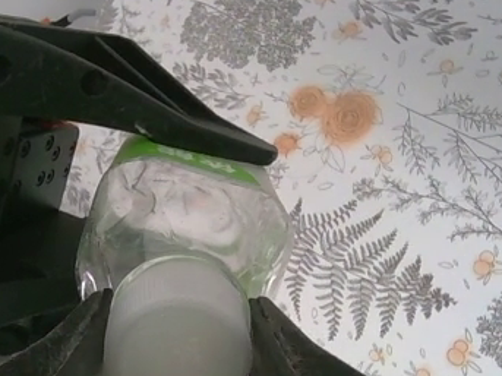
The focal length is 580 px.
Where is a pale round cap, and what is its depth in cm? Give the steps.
Location: (176, 348)
Opposite edges: (106, 337), (249, 337)
Span in the image = 249 - 106 = 143 px
True span ≈ 3.1 cm
Depth = focal length × true span / span in the image = 580 × 3.1 / 143 = 12.6 cm
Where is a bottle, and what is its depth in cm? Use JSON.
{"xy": [186, 236], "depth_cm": 15.6}
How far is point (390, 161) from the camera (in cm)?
42.4
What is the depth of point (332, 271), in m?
0.430
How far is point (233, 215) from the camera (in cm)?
16.4
